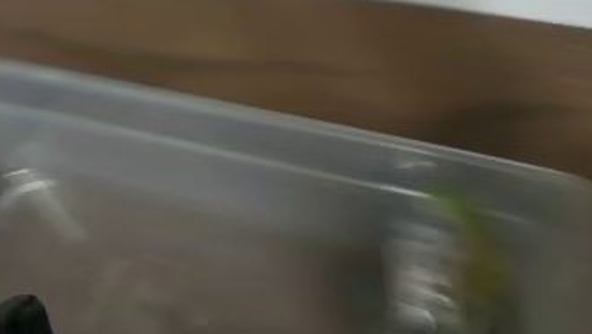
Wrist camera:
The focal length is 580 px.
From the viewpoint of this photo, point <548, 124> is 0.33 m away.
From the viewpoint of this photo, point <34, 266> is 0.32 m away.
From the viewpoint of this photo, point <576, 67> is 0.35 m away.
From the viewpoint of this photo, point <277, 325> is 0.29 m away.
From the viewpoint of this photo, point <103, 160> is 0.34 m away.
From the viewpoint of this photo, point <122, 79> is 0.39 m away.
